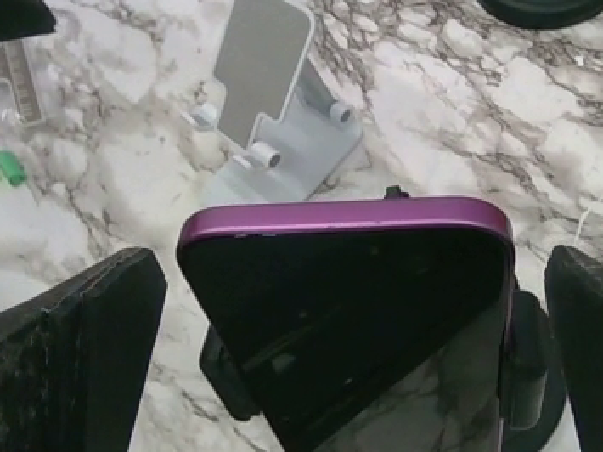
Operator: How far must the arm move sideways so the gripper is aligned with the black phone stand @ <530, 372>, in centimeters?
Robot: Looks like 4.3 centimeters right.
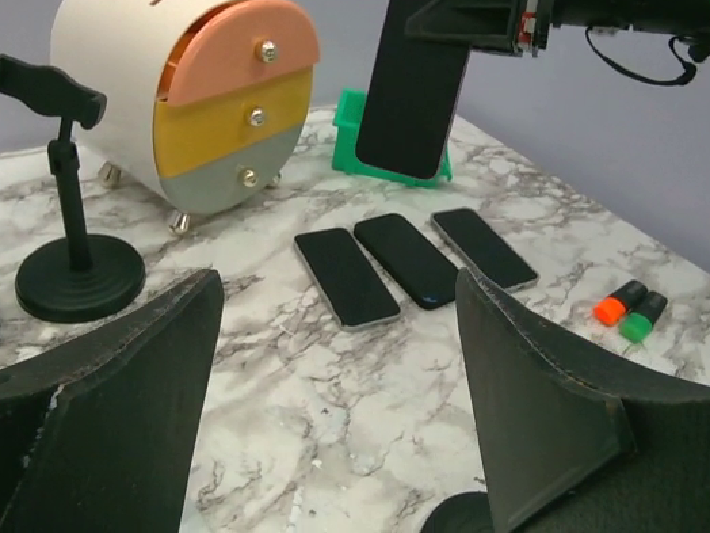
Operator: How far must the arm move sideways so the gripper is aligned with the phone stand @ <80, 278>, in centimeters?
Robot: Looks like 25.7 centimeters left.
